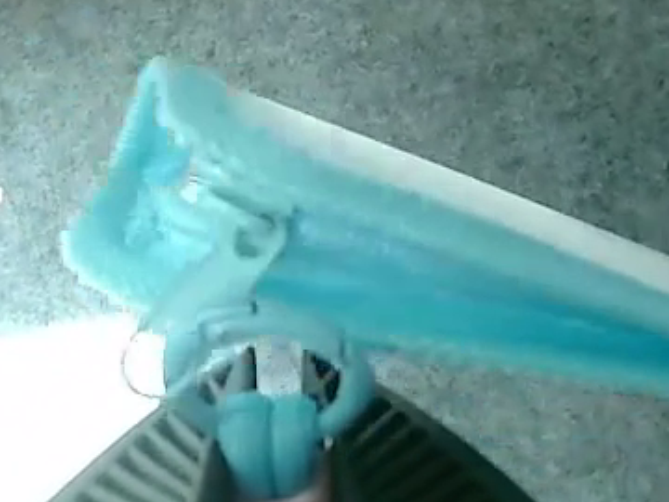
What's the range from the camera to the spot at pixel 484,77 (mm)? 321 mm.
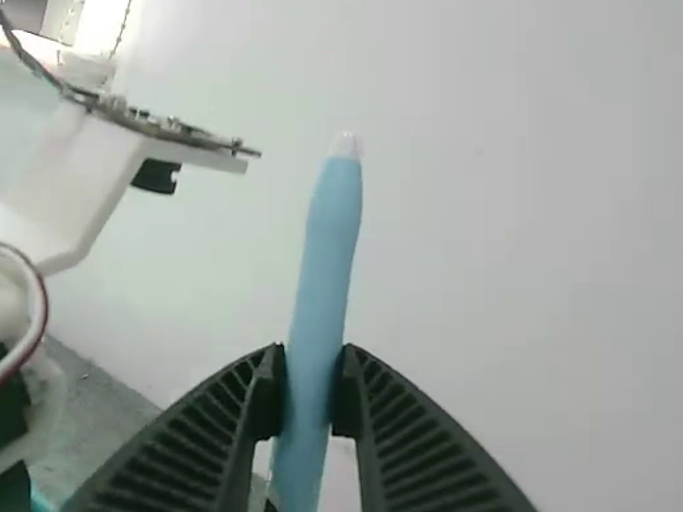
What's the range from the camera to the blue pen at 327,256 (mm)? 125 mm.
